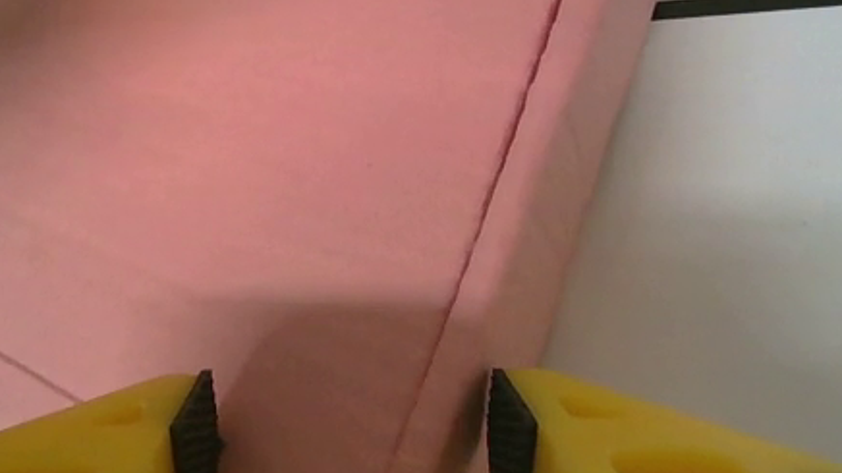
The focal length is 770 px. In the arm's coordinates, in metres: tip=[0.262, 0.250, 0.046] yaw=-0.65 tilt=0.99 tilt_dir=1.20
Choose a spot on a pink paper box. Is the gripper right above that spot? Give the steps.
Pink paper box: at (269, 128)
Going straight down, the gripper lands at: (352, 413)
Offset right in the image ≈ -0.011 m
Offset up in the image ≈ 0.039 m
Image right, in the arm's axes = (cos(yaw), sin(yaw)) = (cos(-0.65), sin(-0.65)) = (0.796, -0.605)
Image up, in the arm's axes = (-sin(yaw), cos(yaw)) = (0.605, 0.796)
Move = offset right × image right + offset up × image up = -0.011 × (0.796, -0.605) + 0.039 × (0.605, 0.796) = (0.015, 0.038) m
Target = tip + move = (0.262, 0.250) + (0.015, 0.038) = (0.277, 0.288) m
Length of the move = √(0.015² + 0.038²) = 0.041 m
Lined up (within 0.02 m)? 0.041 ≥ 0.02, so no
